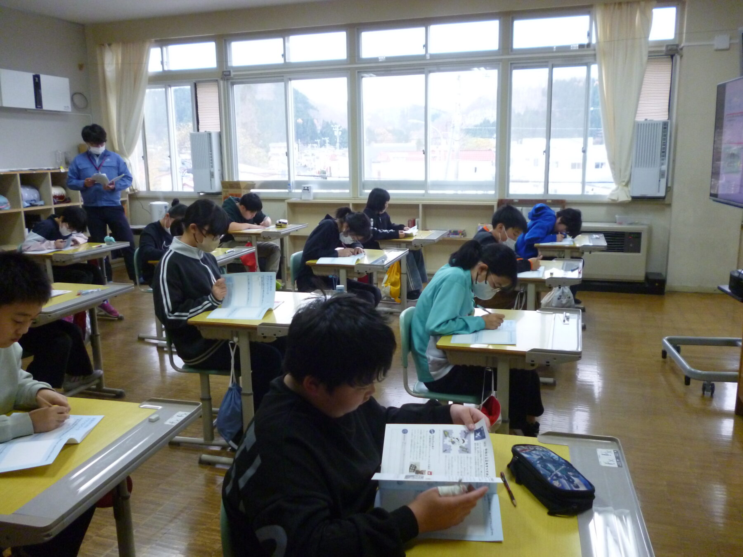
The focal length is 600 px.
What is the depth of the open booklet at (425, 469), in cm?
127.4
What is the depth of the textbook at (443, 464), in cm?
127.4
